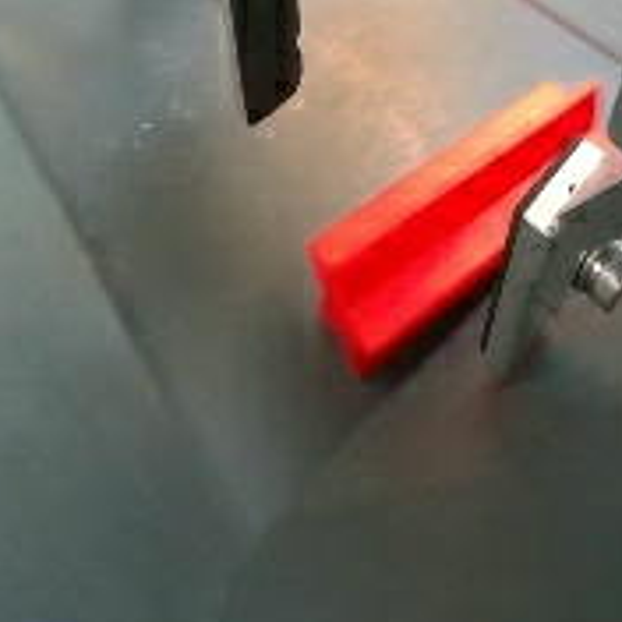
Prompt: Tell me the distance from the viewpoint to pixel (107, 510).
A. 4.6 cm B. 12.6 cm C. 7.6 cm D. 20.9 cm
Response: B

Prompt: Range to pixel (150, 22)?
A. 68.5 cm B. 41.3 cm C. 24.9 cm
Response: C

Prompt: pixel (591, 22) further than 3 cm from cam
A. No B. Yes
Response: B

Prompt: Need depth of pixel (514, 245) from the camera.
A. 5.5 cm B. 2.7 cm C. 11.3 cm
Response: C

